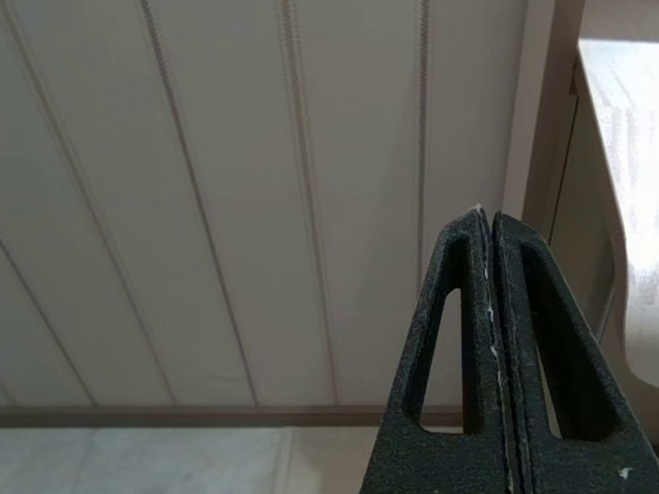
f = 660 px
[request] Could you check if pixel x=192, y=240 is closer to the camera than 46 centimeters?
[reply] No
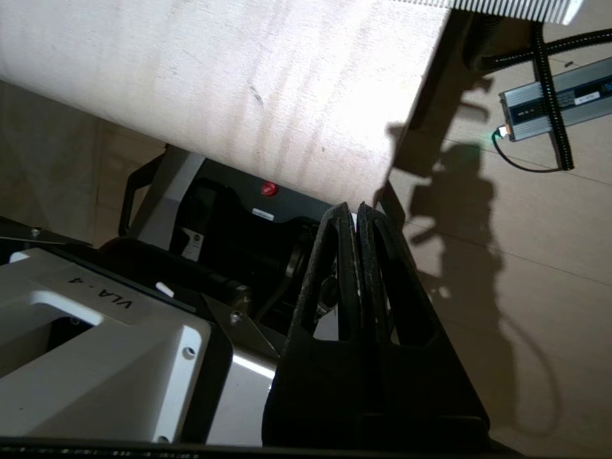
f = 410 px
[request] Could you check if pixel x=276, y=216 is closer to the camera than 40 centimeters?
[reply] No
